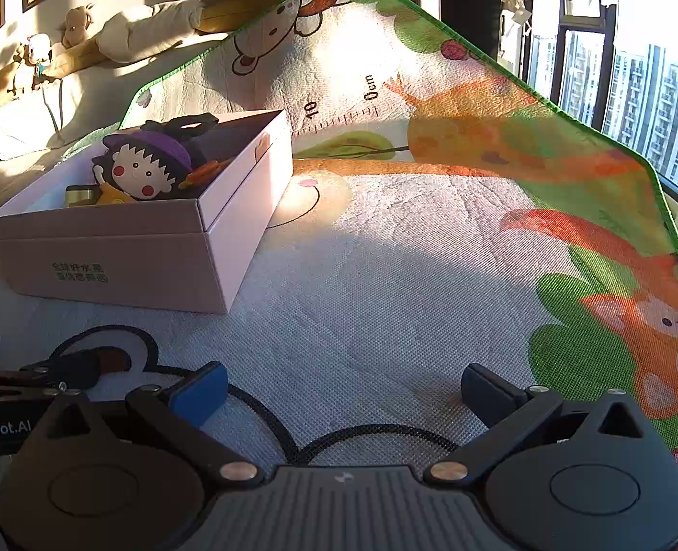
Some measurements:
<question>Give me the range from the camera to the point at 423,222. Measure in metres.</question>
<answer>Looks like 0.263m.</answer>
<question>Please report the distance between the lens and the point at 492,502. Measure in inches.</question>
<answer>Estimated at 1.7in.</answer>
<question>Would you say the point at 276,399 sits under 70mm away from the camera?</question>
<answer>No</answer>
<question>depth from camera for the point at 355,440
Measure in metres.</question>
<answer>Depth: 0.129m.</answer>
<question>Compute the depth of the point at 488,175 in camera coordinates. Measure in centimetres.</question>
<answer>The depth is 35.1cm.</answer>
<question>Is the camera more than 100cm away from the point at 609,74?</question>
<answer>Yes</answer>
